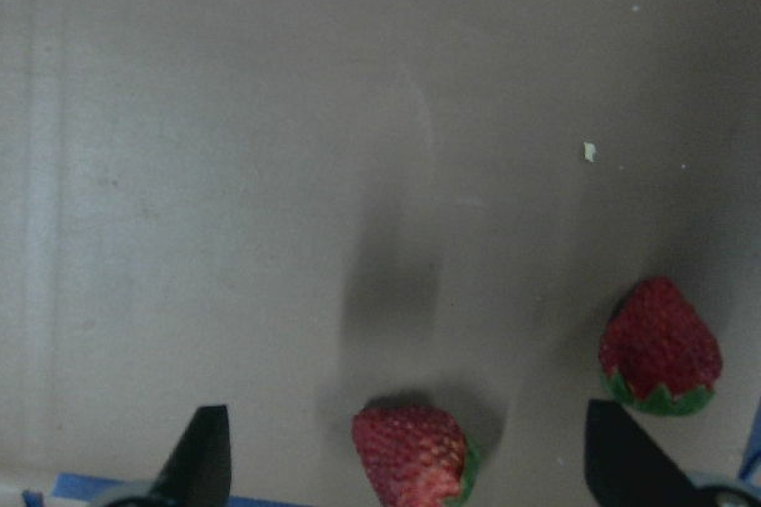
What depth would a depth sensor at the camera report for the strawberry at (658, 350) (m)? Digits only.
0.159

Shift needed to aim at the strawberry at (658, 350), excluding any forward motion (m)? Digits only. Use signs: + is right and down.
[0.069, -0.019]

